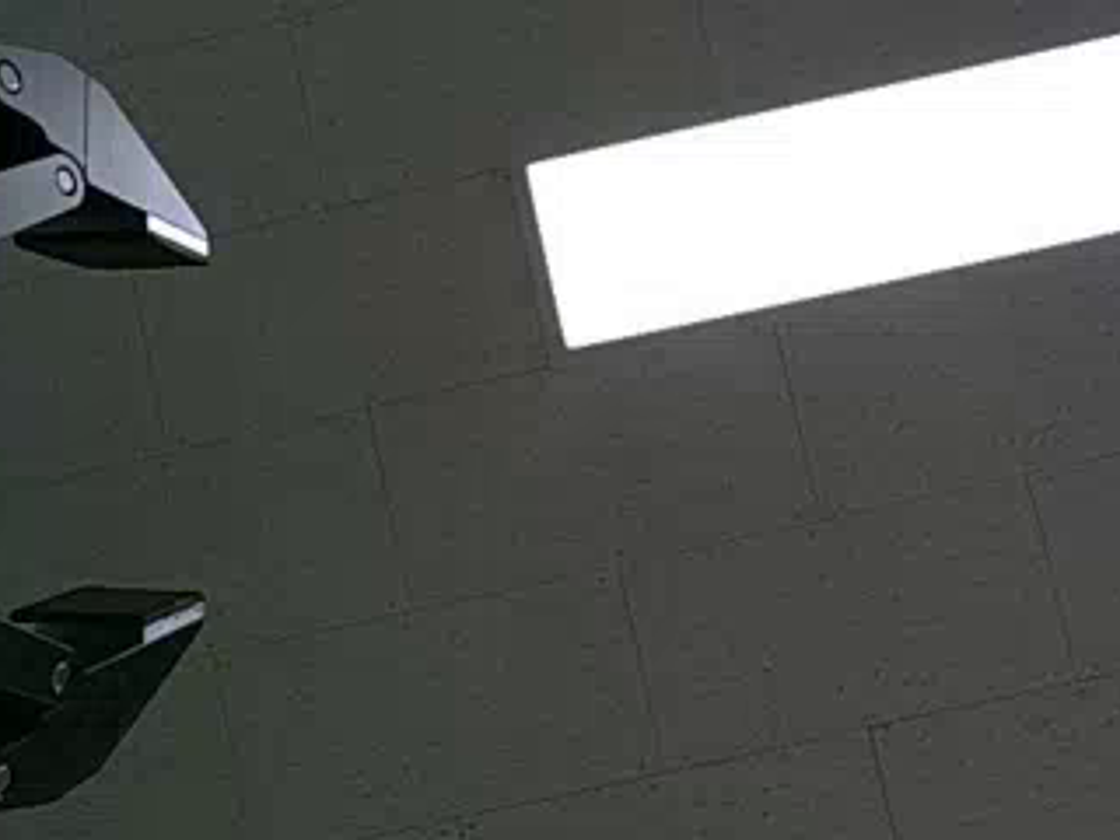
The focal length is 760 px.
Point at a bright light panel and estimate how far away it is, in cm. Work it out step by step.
Position in the image: (904, 176)
Edge pixels: (894, 86), (934, 271)
Apparent size = √((934 − 894)² + (271 − 86)²) = 189 px
Physical size ≈ 27.8 cm
Depth = focal length × physical size ÷ apparent size = 760 × 27.8 ÷ 189 = 111.8 cm
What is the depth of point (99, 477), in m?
1.083
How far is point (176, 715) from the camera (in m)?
1.067
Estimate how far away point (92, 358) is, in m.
1.091
